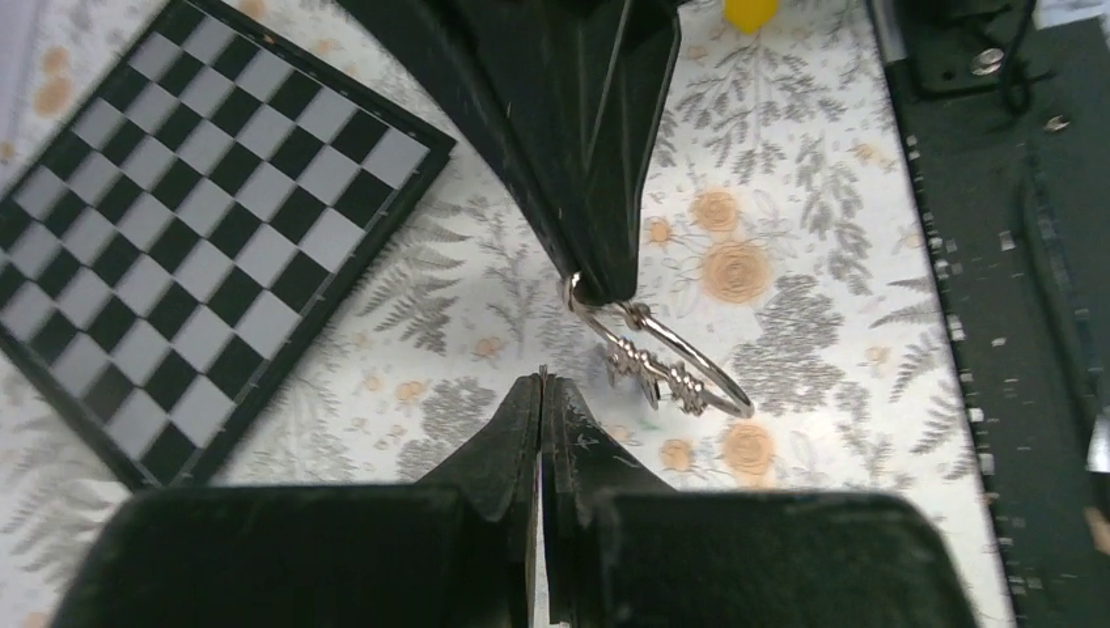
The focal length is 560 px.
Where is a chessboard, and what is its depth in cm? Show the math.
Location: (206, 208)
Endpoints: (55, 407), (315, 59)
Apparent size = sqrt((315 - 55)^2 + (407 - 59)^2) = 434 px
Real size ≈ 31.3 cm
Depth = focal length * real size / apparent size = 560 * 31.3 / 434 = 40.4 cm
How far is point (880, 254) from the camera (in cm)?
33.1
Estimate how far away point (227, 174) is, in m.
0.414
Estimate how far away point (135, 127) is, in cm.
44.4
